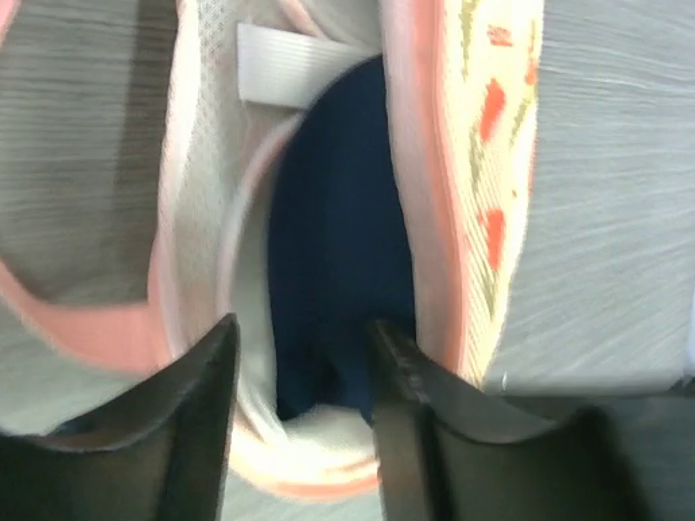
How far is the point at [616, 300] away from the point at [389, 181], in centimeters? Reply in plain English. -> About 34.7 centimetres apart.
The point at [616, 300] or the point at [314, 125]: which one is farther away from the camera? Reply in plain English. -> The point at [616, 300] is further.
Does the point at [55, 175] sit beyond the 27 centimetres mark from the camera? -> Nope.
